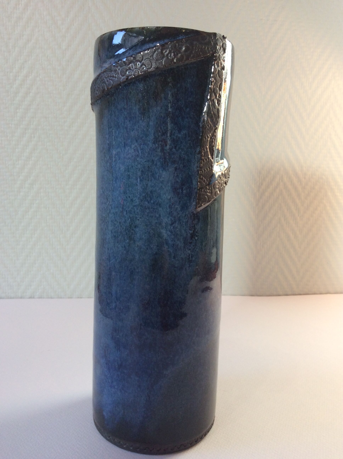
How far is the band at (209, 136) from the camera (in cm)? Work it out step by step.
Edge pixels: (200, 32), (200, 209)
Real span ≈ 12.1 cm
Span in pixels = 209 - 32 = 177 px
Focal length ≈ 420 px
Distance from the camera = focal length * real span / span in pixels = 420 * 12.1 / 177 = 28.7 cm
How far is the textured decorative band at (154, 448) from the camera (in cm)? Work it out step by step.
Edge pixels: (94, 423), (213, 424)
Real span ≈ 8.9 cm
Span in pixels = sqrt((213 - 94)^2 + (424 - 423)^2) = 119 px
Distance from the camera = focal length * real span / span in pixels = 420 * 8.9 / 119 = 31.4 cm
